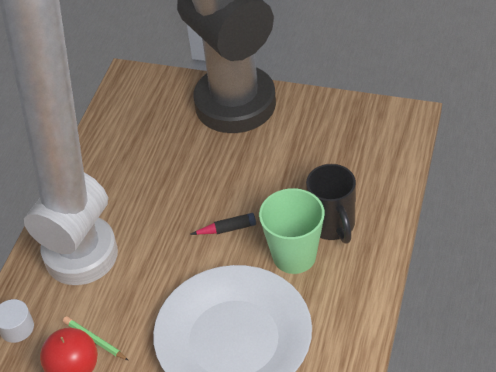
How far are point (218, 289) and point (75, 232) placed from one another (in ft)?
0.674

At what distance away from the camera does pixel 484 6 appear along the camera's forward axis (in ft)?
9.530

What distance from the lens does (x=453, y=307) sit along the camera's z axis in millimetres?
2228

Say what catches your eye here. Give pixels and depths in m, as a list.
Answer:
- mug (337,209): 1.308 m
- cup (292,222): 1.345 m

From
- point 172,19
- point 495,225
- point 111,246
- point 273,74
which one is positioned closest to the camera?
point 111,246

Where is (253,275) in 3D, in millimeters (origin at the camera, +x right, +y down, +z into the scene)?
(7, 120, 1311)

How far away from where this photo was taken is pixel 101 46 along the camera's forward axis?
2.915m

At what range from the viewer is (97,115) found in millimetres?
1562

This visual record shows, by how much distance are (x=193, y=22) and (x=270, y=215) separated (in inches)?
12.07

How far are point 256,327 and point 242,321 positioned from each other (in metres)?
0.021

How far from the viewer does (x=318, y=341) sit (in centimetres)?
126.0

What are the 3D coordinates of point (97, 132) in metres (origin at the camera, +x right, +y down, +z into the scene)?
(-0.238, -0.084, 1.537)

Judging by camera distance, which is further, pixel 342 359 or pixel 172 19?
pixel 172 19

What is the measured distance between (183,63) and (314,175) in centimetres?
155.9

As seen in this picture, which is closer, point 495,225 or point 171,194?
point 171,194

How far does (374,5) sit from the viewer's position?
294.4cm

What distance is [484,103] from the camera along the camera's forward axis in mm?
2643

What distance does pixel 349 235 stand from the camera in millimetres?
1304
